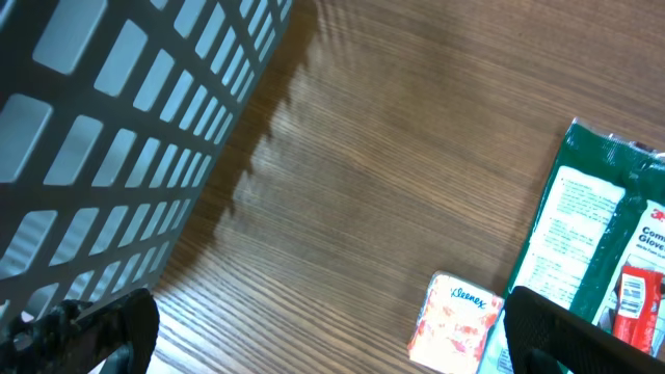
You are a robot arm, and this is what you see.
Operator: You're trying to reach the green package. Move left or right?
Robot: Right.
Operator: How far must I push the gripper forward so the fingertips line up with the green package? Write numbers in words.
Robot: Eighteen centimetres.
